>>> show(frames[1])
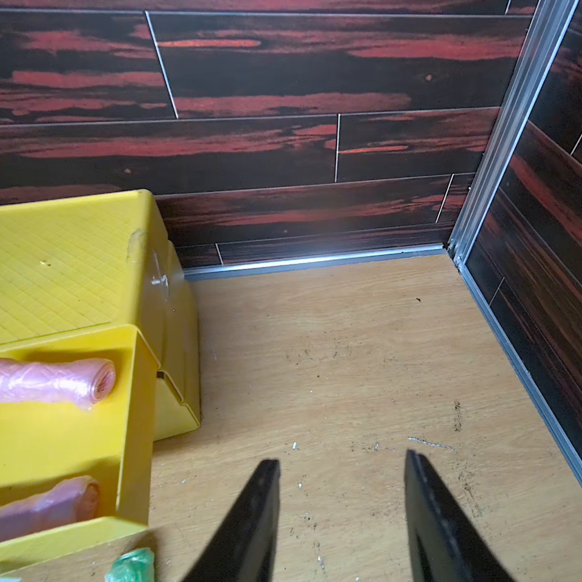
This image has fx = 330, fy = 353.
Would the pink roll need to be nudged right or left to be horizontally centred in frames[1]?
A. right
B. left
A.
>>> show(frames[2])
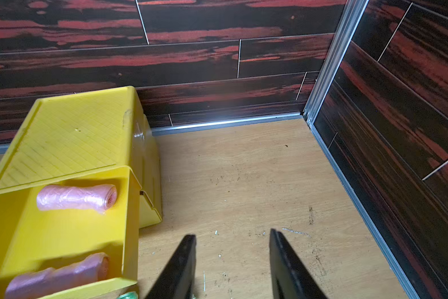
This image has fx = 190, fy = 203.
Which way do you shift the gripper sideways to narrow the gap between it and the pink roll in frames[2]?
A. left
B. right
A.
